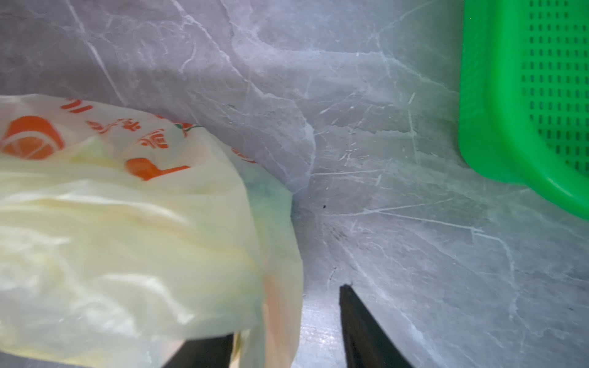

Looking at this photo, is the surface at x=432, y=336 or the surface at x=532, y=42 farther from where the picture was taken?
surface at x=432, y=336
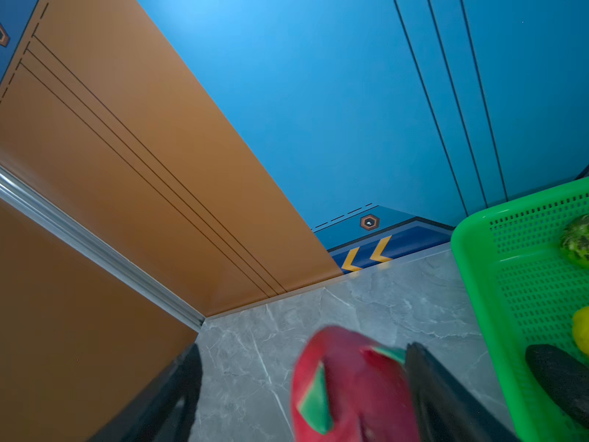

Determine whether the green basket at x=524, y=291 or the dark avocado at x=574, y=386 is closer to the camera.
dark avocado
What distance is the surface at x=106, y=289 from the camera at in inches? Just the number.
30.9
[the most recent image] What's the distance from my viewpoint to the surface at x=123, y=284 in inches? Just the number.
32.4
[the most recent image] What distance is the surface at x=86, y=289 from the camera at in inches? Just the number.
29.3
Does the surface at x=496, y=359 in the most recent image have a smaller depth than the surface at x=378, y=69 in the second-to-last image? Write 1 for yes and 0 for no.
0
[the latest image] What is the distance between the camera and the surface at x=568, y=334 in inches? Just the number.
13.0
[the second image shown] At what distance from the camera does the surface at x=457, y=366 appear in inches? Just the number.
15.2
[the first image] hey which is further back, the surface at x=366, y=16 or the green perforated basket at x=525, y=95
surface at x=366, y=16
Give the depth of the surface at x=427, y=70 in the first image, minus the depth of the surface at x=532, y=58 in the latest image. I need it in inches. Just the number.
-5.2
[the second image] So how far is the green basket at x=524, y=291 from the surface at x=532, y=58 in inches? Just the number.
13.0
